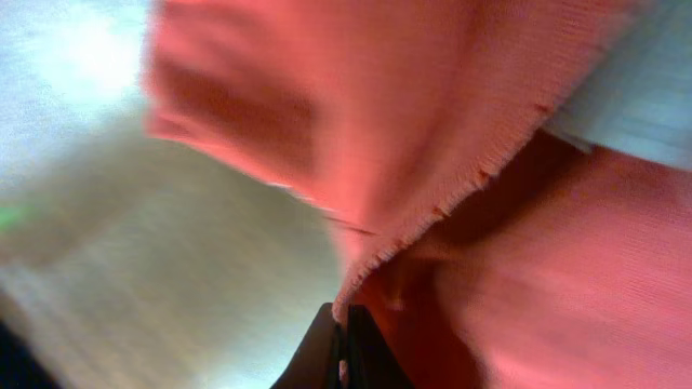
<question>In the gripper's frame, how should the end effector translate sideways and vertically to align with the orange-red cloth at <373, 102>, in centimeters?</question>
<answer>1.0 cm to the right; 5.0 cm up.</answer>
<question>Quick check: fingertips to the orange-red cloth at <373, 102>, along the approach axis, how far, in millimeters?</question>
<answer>49 mm.</answer>
